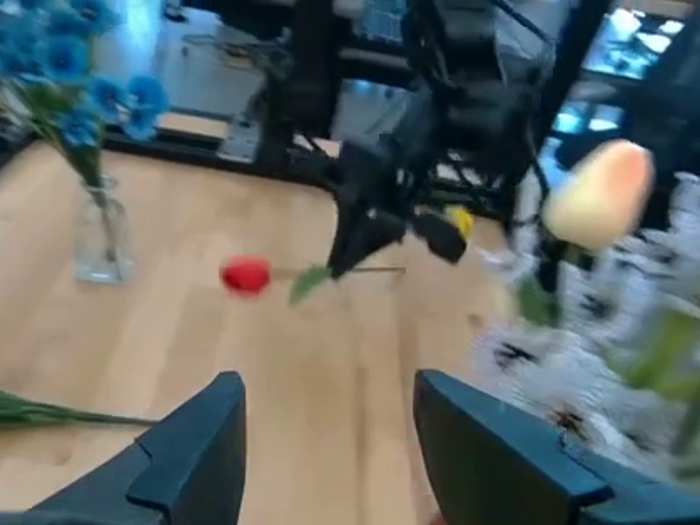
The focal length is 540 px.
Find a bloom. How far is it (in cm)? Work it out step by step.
Location: (248, 270)
Endpoints: (221, 275), (269, 275)
Span in pixels = 269 - 221 = 48 px
Actual span ~ 5.9 cm
Depth = focal length * actual span / span in pixels = 540 * 5.9 / 48 = 66.4 cm
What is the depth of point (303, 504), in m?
0.443
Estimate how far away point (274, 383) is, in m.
0.537
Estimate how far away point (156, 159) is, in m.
0.845
